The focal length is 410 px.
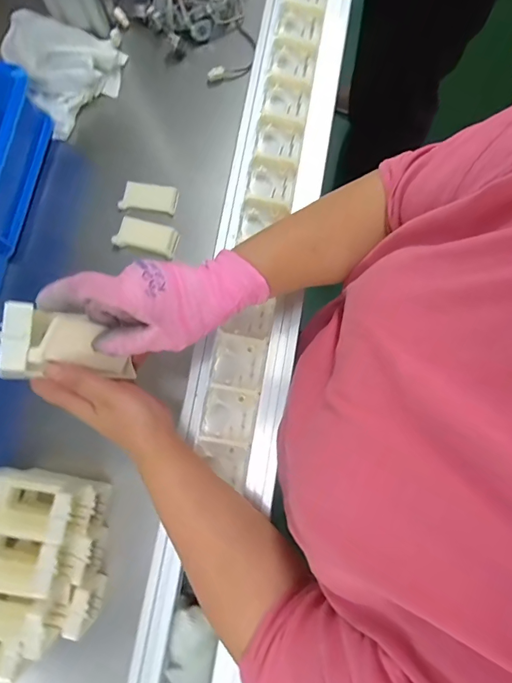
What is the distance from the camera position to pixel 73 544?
0.450 meters

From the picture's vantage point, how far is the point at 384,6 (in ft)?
3.316

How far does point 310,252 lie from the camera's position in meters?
0.342

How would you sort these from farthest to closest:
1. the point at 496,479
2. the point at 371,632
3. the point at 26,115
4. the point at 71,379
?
the point at 26,115, the point at 71,379, the point at 371,632, the point at 496,479

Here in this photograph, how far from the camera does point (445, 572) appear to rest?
7.16 inches

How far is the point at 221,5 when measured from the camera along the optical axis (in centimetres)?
62.4

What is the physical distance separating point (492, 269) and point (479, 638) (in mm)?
161

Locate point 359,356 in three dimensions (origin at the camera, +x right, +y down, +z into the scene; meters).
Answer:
(0.067, 0.010, 0.271)

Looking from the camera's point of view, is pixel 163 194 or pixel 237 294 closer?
pixel 237 294

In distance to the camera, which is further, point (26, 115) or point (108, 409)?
point (26, 115)

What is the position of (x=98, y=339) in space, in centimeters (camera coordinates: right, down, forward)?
(-12.2, -0.2, 32.0)

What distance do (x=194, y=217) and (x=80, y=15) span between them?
341 mm

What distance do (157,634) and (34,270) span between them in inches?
19.50

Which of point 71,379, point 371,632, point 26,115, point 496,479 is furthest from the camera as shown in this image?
point 26,115

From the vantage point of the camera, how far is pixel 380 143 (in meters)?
1.389

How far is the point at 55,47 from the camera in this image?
23.23 inches

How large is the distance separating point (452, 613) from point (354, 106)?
1418 mm

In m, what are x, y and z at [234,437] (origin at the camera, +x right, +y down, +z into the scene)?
(-0.021, 0.092, 0.398)

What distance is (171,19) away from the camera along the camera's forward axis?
633 millimetres

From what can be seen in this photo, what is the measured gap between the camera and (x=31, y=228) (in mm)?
609

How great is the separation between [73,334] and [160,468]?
0.124 m

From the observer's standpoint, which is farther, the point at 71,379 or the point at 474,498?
the point at 71,379

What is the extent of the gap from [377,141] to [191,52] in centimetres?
92.0
